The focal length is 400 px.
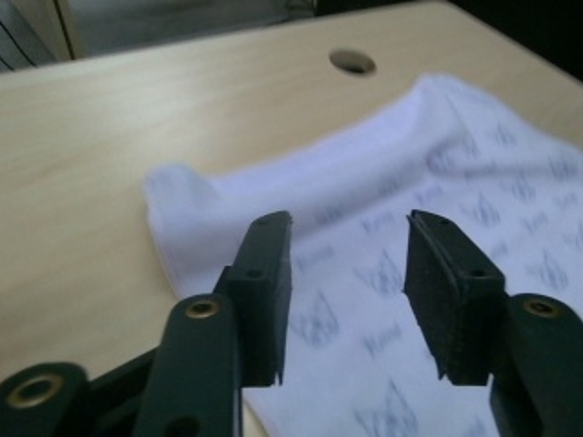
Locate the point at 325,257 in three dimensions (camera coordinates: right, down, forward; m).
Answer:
(0.021, 0.024, 0.241)

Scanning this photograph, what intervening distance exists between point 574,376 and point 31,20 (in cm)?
164.5

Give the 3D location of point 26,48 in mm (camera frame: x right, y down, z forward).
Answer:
(-854, -551, 1303)

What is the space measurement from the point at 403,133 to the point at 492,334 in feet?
0.926

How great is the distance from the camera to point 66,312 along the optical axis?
199 mm

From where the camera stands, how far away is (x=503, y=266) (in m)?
0.256

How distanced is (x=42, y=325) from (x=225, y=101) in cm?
20.6

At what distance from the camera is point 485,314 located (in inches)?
2.76

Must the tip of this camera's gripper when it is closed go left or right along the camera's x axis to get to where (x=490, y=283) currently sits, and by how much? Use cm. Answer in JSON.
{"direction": "right", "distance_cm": 2.0}

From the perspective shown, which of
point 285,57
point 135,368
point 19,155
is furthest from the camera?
point 285,57

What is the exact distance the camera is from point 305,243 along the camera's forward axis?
0.804ft

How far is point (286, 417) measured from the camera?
0.182 metres

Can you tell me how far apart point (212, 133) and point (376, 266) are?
15.4cm

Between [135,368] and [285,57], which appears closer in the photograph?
[135,368]

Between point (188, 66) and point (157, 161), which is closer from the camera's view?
point (157, 161)

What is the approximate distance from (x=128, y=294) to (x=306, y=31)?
1.094 feet

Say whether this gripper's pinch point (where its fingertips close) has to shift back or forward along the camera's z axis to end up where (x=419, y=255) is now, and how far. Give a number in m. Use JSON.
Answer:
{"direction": "back", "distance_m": 0.021}

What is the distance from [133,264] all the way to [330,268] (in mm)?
111

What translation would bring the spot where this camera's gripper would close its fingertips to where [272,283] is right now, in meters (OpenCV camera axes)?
(-0.019, 0.006, -0.038)

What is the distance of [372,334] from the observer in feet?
0.702

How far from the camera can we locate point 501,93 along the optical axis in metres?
0.400

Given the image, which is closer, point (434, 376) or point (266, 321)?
point (266, 321)

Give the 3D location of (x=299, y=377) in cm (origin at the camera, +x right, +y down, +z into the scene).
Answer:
(0.4, 7.9, 19.4)

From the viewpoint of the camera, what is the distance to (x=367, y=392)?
0.194 m

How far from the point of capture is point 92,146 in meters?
0.270

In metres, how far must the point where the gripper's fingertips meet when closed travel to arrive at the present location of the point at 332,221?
0.148

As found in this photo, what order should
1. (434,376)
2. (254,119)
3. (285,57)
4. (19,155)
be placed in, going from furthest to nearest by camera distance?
(285,57)
(254,119)
(19,155)
(434,376)
